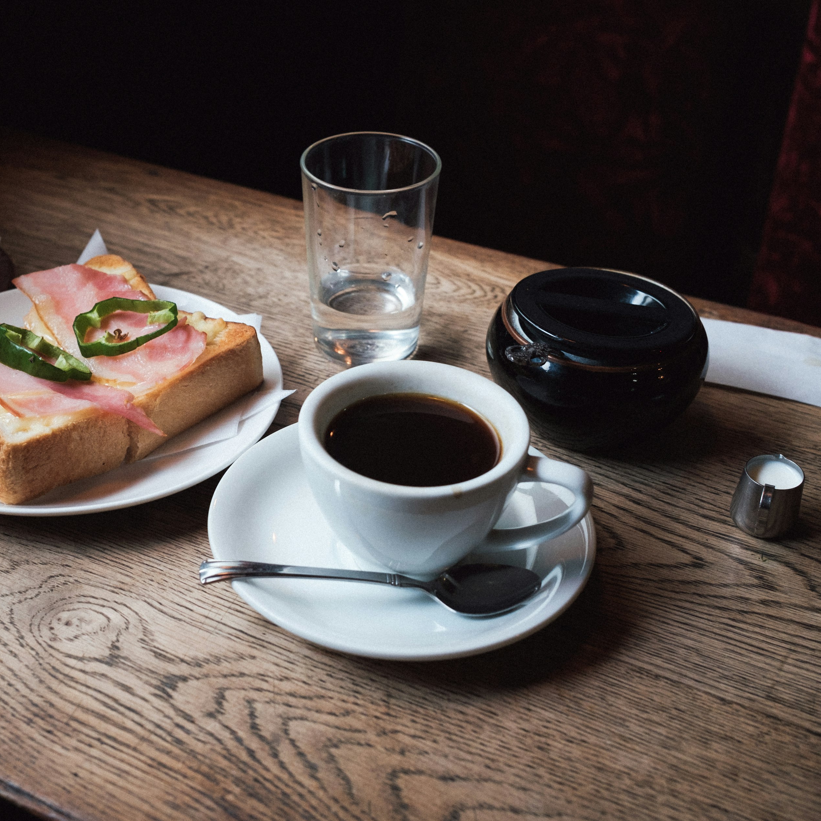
Q1. how far apart the slice of toast seen at <77, 432> and the white coffee cup seen at <430, 510>
A1. They're about 16.4 centimetres apart.

Q2. How far away does the white plate seen at <79, 494> sit from the point where this was shot?
A2. Its depth is about 45.4 centimetres.

Q3. Farther one, the slice of toast seen at <77, 432> or the spot at pixel <279, 240>?
A3. The spot at pixel <279, 240> lies farther out.

Q4. Estimate the distance from the camera to the metal spoon.
A4. Roughly 39.3 centimetres.

Q5. i need the depth for the white coffee cup
A5. 36.5 centimetres or so.

